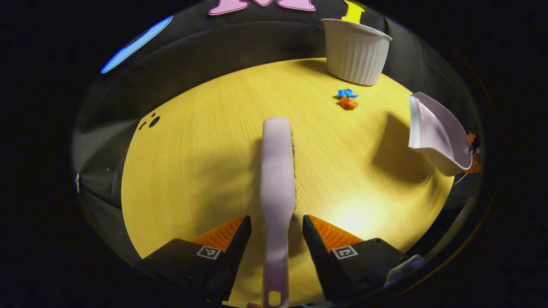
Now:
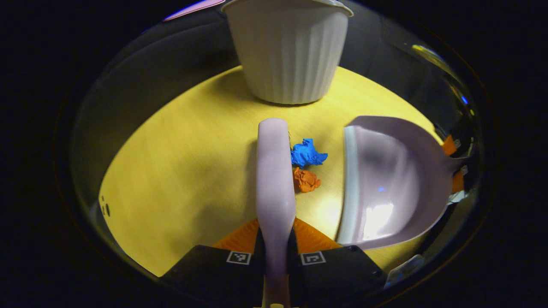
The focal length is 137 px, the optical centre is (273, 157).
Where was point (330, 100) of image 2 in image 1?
[377, 89]
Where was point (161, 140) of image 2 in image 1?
[262, 77]
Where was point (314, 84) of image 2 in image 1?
[367, 74]
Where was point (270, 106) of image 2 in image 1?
[339, 80]
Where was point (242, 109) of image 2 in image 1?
[325, 77]
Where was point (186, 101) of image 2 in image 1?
[282, 65]
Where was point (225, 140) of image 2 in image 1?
[316, 85]
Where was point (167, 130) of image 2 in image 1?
[268, 74]
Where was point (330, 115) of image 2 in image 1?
[374, 93]
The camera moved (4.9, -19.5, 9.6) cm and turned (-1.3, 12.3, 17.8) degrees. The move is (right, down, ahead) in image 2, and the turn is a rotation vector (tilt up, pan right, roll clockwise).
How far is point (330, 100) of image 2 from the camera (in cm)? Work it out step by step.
Match in image 1: (377, 89)
Lens distortion: too large to triangulate
Depth ≈ 22.6 cm
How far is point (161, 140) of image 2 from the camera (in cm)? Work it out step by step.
Match in image 1: (262, 77)
Lens distortion: too large to triangulate
Depth ≈ 20.6 cm
